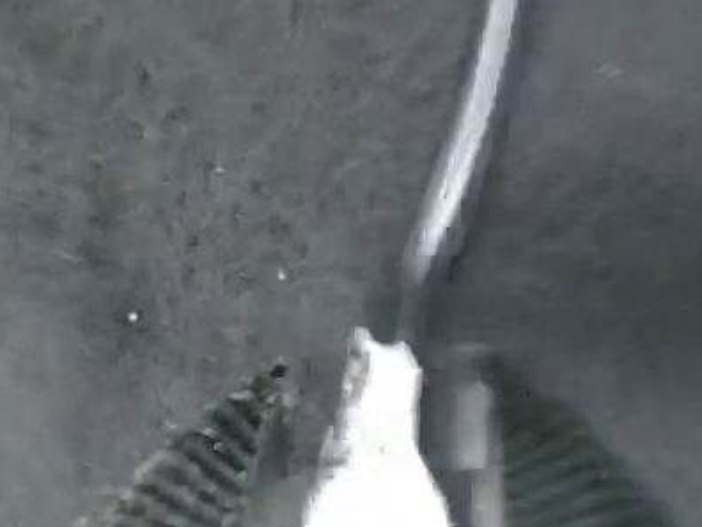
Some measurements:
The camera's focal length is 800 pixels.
* **depth order the surface at (46, 472) vs the surface at (530, 526) - farther:** surface at (46, 472)
* **depth at the surface at (247, 511) (inches):** 3.7
* **which nearer the surface at (339, 298) vs the surface at (208, 488):** surface at (208, 488)
